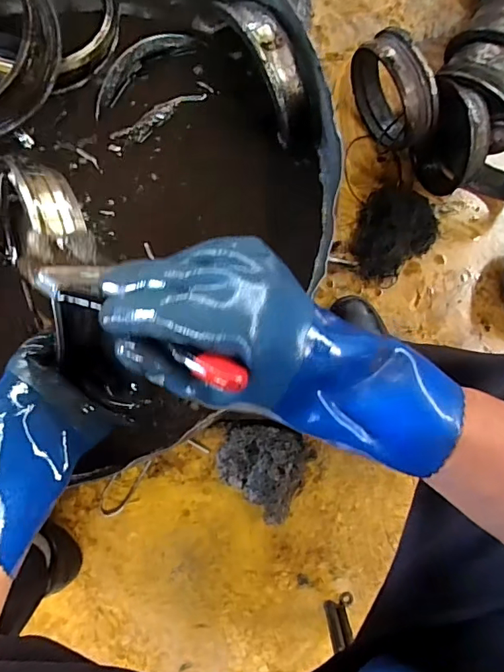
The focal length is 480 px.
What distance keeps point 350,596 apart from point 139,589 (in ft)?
1.162

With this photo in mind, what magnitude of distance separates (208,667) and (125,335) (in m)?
0.742

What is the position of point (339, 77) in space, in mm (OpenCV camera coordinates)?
(167, -493, 914)

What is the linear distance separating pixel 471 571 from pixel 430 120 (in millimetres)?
670

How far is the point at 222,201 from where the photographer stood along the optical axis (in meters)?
0.503

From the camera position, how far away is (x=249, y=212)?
0.503m

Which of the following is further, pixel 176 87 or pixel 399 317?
pixel 399 317

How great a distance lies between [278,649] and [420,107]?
2.981 ft

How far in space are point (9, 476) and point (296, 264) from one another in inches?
12.60

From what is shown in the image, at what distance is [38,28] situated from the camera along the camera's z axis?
1.487 ft

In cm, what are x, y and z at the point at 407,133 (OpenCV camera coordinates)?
(25.5, -33.1, 78.8)

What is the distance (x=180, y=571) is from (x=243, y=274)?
69.8 cm

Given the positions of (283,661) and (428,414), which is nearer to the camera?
(428,414)

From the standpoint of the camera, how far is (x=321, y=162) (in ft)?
1.675

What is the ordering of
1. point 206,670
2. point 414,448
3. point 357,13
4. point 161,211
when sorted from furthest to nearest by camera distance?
1. point 357,13
2. point 206,670
3. point 161,211
4. point 414,448

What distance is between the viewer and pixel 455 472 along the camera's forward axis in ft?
0.926

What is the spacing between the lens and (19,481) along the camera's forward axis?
351mm

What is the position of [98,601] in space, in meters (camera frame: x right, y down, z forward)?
(-0.252, 0.437, 0.791)

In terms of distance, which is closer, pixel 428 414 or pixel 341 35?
pixel 428 414

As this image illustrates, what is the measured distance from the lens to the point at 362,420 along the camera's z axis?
0.942ft

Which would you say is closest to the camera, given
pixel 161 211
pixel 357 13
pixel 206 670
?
pixel 161 211

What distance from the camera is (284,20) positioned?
46.7cm

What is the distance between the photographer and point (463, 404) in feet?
0.953
